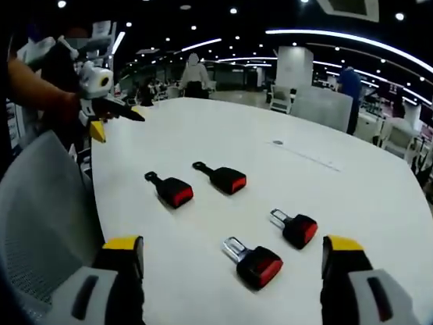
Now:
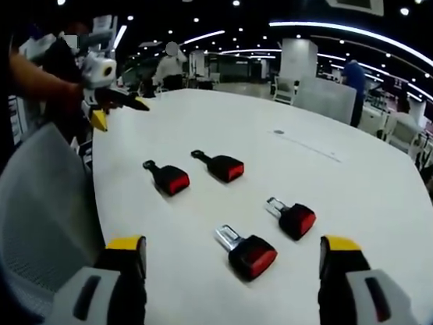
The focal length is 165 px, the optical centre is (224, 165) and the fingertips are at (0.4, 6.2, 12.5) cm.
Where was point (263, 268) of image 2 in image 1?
[270, 277]
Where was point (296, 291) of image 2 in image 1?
[301, 297]
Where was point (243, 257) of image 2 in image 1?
[251, 268]
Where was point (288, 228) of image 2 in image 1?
[292, 238]
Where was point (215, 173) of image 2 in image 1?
[218, 186]
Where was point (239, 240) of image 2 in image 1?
[245, 251]
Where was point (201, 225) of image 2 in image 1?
[207, 237]
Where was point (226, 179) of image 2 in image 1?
[229, 191]
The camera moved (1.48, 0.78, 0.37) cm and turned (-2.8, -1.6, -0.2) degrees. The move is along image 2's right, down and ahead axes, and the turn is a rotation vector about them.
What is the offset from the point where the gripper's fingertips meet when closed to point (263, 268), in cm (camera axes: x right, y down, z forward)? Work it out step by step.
Match in image 1: (270, 277)
Lens distortion: too large to triangulate
Depth by eye ≈ 16.2 cm
Right of the camera ≈ 4.5 cm
Down from the camera ≈ 11.9 cm
From the fingertips = (right, down, depth) − fingertips = (4.5, 11.9, 16.2) − (0.4, 6.2, 12.5) = (4.1, 5.7, 3.7) cm
Would closing now pinch that exact spot? no
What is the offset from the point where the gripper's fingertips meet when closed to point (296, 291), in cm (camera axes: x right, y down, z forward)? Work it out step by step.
Match in image 1: (301, 297)
Lens distortion: too large to triangulate
Depth by eye ≈ 14.6 cm
Right of the camera ≈ 8.8 cm
Down from the camera ≈ 15.6 cm
From the fingertips = (right, down, depth) − fingertips = (8.8, 15.6, 14.6) − (0.4, 6.2, 12.5) = (8.4, 9.4, 2.1) cm
Would closing now pinch that exact spot? no
